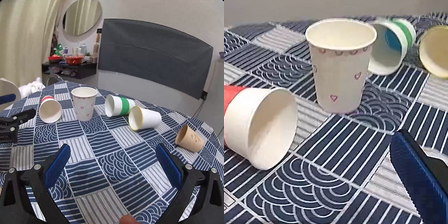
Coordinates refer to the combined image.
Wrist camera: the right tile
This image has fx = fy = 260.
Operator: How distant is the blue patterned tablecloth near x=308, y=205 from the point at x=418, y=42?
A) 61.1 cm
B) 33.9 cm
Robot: B
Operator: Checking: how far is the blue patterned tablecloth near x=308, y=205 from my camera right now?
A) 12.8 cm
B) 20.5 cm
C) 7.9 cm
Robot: B
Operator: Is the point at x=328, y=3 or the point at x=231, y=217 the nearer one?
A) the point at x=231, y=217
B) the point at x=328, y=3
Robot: A
